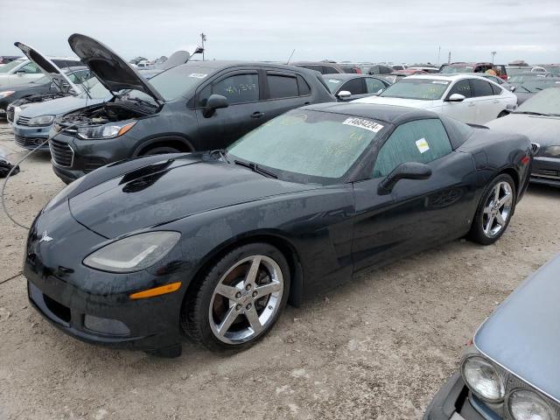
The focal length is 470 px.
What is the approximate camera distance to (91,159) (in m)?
4.88

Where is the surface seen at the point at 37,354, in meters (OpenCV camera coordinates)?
(-1.39, 0.83, 2.66)

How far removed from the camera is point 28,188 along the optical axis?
19.6ft

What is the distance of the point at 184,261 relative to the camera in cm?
234

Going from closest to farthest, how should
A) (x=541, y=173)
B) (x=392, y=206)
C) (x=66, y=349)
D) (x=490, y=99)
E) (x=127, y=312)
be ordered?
(x=127, y=312) < (x=66, y=349) < (x=392, y=206) < (x=541, y=173) < (x=490, y=99)

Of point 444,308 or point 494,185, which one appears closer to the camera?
point 444,308

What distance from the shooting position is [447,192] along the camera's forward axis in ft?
11.9

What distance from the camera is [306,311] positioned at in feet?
10.4

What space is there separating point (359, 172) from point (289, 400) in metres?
1.53

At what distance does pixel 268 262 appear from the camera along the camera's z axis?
2.71m

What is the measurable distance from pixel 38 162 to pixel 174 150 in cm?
338

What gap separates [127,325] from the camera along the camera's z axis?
2311 mm

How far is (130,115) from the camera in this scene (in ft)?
17.3

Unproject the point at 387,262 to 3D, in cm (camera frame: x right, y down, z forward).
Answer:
(78, 38, 338)

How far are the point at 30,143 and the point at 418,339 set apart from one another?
6710mm

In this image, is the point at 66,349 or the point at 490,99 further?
the point at 490,99

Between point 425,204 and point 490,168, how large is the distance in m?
0.97

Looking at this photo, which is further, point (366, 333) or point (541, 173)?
point (541, 173)

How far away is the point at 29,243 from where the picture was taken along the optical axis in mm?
2723

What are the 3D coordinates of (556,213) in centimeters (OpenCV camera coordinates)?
(318, 5, 538)

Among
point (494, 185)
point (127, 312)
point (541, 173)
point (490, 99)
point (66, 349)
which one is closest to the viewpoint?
point (127, 312)

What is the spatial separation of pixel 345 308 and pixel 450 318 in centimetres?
71

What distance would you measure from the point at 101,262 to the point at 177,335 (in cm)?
54
